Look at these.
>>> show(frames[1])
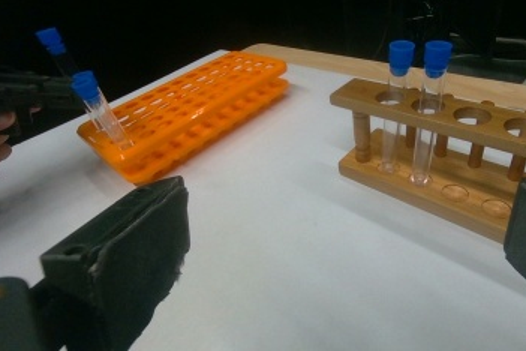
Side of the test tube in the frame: right.
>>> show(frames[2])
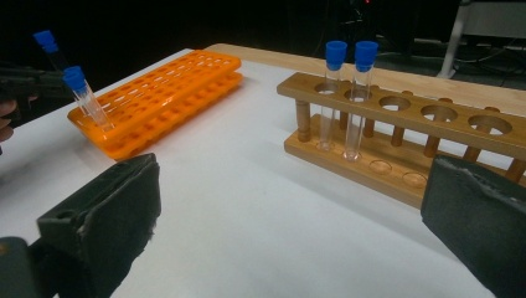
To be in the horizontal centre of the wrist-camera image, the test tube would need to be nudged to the left.
